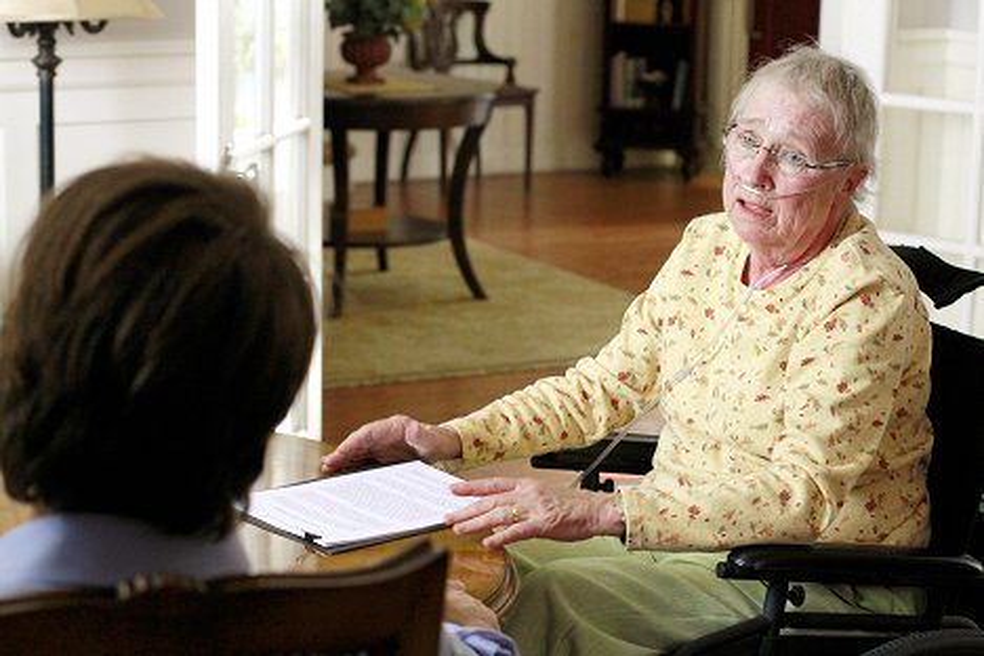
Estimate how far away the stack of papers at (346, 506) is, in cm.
326.0
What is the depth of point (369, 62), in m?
9.970
